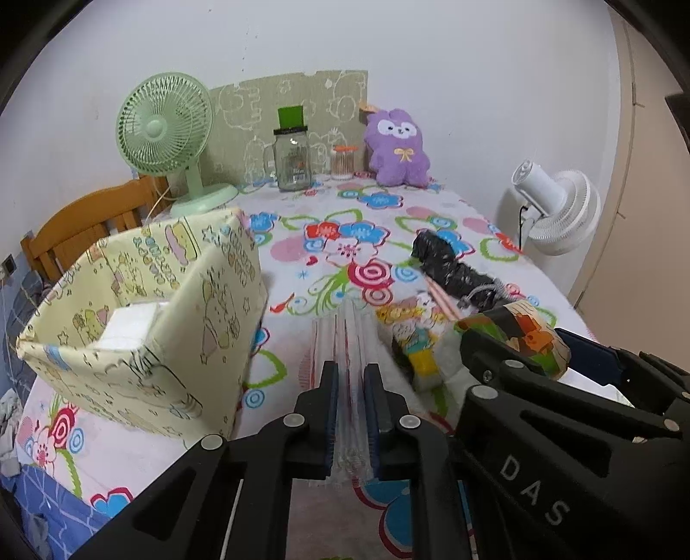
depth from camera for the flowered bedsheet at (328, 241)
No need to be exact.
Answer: 34 cm
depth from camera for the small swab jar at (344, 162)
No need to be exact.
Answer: 54 cm
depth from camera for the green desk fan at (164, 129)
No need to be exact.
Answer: 31 cm
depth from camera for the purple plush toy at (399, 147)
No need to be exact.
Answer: 49 cm
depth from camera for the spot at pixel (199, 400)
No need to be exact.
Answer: 11 cm
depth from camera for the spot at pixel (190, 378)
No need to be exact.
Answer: 11 cm
